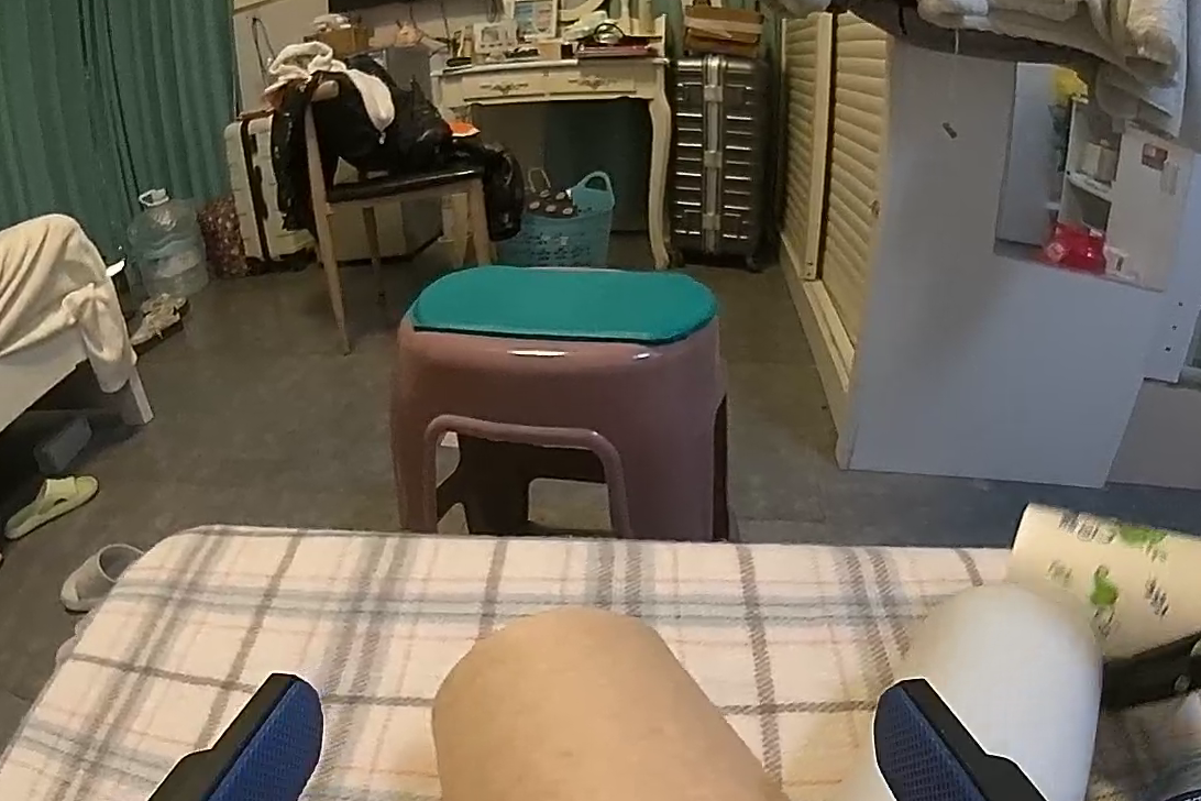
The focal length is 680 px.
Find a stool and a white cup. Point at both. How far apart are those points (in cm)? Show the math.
Stool: pixel (581, 375), depth ≈ 58.4 cm
White cup: pixel (1144, 583), depth ≈ 16.6 cm
Gap in the image plane ≈ 23.2 cm
Depth gap = 58.4 - 16.6 = 41.8 cm
Straight-line distance = √(gap in the image plane² + depth gap²) = √(23.2² + 41.8²) = 47.8 cm
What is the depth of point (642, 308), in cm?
63.8
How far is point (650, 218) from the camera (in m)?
2.054
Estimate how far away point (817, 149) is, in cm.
150.8
